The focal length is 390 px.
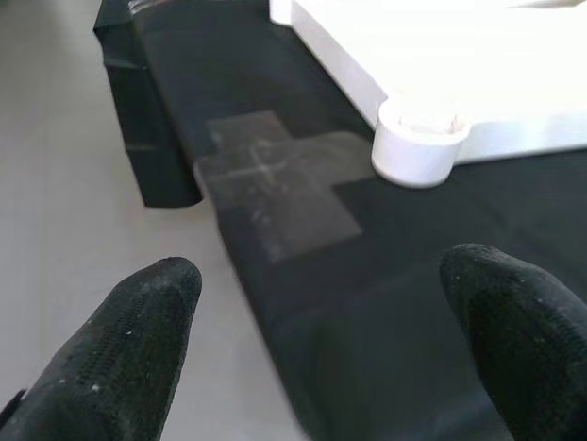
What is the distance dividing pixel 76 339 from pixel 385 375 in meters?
0.133

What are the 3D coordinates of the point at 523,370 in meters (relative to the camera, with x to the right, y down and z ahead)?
(0.041, 0.027, 0.067)

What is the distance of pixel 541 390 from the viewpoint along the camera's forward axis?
2.47 inches

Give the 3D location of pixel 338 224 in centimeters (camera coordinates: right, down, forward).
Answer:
(2.8, 0.3, 23.6)

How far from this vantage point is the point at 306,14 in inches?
16.61

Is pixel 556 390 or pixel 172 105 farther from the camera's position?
pixel 172 105

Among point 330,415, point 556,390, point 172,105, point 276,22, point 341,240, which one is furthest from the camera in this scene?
point 276,22

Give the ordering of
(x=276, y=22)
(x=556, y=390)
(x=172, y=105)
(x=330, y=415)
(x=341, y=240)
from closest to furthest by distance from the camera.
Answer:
(x=556, y=390), (x=330, y=415), (x=341, y=240), (x=172, y=105), (x=276, y=22)

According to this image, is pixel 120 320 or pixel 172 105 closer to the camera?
pixel 120 320

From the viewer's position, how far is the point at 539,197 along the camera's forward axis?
25.7cm

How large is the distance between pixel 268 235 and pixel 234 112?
149 millimetres

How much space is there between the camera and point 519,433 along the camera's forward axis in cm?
6.9

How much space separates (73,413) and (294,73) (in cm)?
38.2

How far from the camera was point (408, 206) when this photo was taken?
0.816 feet

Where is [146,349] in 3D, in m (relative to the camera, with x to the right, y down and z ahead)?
(-0.027, 0.024, 0.069)

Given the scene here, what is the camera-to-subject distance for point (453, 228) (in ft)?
0.769

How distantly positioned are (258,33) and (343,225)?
34.0 centimetres

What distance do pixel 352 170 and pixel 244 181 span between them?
0.253ft

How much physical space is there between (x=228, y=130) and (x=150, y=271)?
9.58 inches

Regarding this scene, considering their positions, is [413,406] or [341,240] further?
[341,240]

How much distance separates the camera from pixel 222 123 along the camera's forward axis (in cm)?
32.1

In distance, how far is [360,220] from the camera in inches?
9.43

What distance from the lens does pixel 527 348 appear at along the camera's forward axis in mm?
66
